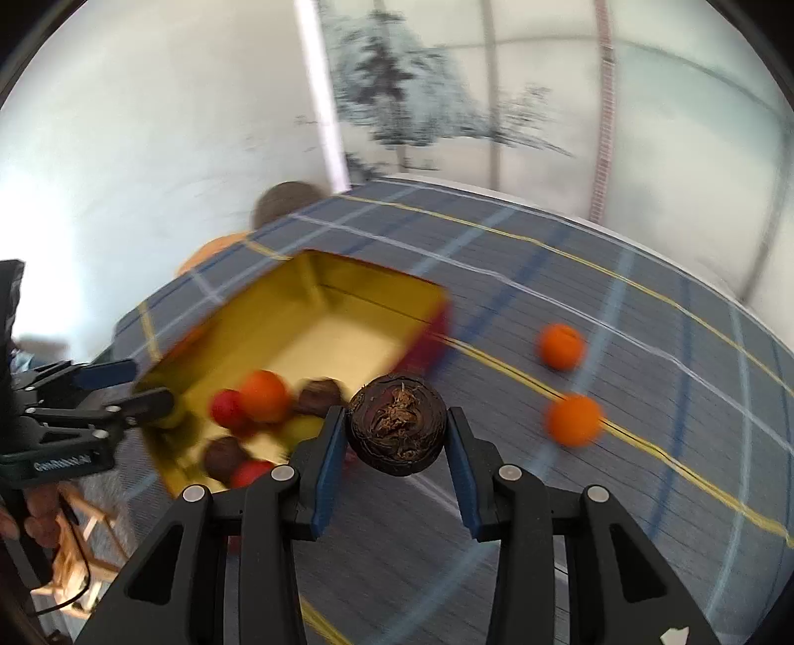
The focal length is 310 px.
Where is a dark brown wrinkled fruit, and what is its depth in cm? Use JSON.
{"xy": [398, 415], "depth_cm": 10.0}
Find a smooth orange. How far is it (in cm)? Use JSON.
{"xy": [571, 417], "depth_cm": 16.0}
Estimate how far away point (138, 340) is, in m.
0.317
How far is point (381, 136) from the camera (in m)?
1.266
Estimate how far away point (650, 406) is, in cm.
17.4
